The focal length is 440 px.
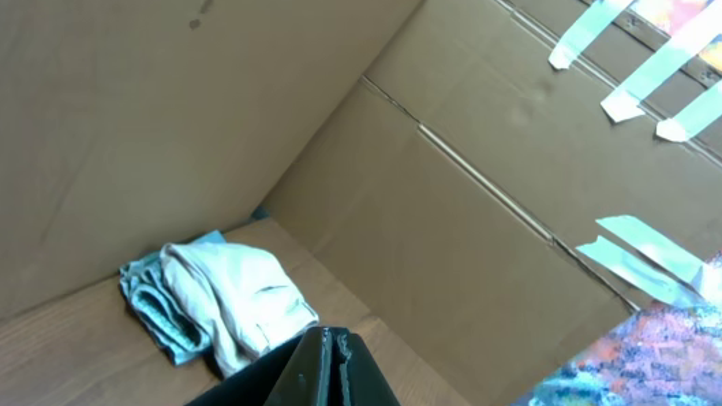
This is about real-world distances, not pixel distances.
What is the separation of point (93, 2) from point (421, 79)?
75.7 cm

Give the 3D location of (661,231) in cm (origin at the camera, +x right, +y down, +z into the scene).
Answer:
(60.0, 5.7, 91.5)

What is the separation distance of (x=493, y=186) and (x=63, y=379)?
2.847ft

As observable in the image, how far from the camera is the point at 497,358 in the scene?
109.4 centimetres

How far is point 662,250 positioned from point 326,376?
104.7cm

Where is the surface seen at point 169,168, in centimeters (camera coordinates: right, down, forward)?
(-29.2, -5.2, 66.2)

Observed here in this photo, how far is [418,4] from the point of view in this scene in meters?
0.967

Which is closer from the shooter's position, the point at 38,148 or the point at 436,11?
the point at 38,148

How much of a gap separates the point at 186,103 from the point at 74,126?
15.3cm

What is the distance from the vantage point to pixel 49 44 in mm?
344

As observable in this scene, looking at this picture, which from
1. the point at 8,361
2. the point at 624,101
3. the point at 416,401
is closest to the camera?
the point at 8,361

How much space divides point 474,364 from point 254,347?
614mm

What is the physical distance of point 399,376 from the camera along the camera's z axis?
105.2 centimetres

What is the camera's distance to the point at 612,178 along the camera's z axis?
92.2cm

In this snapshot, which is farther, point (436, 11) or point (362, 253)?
point (362, 253)

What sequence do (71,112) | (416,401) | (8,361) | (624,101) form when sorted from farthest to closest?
(416,401) > (624,101) > (8,361) > (71,112)

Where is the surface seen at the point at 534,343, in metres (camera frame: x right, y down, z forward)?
(0.400, 0.325, 1.053)

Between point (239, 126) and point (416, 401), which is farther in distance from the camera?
point (416, 401)

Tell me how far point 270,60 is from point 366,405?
65.1 centimetres

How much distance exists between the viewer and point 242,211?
1119 millimetres

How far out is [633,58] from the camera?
2.837 feet

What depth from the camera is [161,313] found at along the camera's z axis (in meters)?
0.742

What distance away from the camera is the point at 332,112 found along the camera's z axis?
3.518ft
